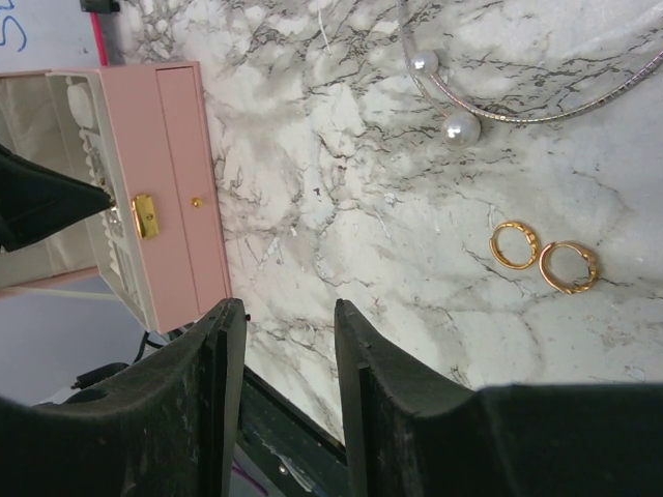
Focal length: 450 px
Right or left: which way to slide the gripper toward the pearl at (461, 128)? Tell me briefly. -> right
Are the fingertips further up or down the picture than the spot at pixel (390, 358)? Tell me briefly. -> The fingertips are further up in the picture.
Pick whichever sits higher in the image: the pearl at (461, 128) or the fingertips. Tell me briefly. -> In the image, the pearl at (461, 128) appears higher than the fingertips.
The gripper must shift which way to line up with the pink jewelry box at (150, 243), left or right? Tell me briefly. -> Left, as far as I can tell.
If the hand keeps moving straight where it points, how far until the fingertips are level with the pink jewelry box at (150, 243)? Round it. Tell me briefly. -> 0.17 m from the fingertips.
